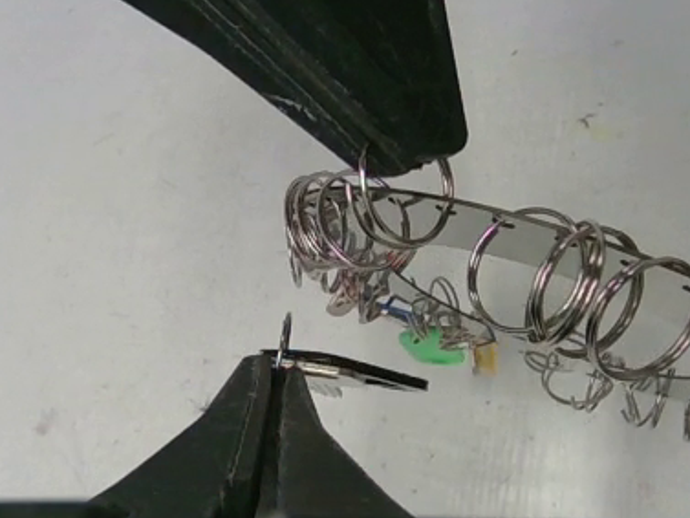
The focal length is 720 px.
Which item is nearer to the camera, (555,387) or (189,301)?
(555,387)

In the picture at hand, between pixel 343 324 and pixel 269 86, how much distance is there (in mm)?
293

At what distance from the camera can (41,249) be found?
1.738 ft

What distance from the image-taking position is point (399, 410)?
375 millimetres

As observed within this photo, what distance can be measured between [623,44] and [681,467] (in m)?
0.217

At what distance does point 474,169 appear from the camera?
0.404 m

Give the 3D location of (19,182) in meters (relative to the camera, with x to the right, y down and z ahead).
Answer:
(-0.262, -0.062, 0.566)

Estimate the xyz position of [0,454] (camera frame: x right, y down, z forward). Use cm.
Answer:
(-24.1, 13.7, 48.1)

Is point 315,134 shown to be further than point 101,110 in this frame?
No

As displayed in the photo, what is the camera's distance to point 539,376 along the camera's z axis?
35.0 cm

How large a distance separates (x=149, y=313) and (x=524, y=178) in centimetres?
24.9

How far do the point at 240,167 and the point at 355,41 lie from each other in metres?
0.373

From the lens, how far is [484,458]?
0.350 metres

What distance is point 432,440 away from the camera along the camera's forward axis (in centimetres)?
36.3

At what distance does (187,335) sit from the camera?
44.7 cm

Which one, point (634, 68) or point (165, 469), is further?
point (634, 68)

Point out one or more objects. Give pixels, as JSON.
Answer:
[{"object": "keyring", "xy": [577, 290]}]

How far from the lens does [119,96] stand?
1.795ft
